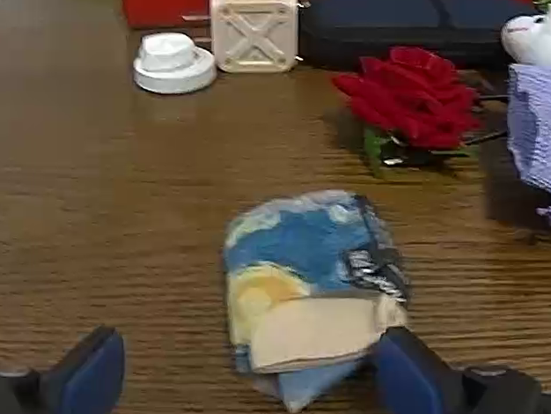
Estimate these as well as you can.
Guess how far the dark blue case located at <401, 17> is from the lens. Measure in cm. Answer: 32.5 cm
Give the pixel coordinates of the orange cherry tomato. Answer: orange cherry tomato not visible
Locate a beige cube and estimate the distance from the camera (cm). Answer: <256, 27>, 32.2 cm
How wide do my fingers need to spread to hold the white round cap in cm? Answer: 4.1 cm
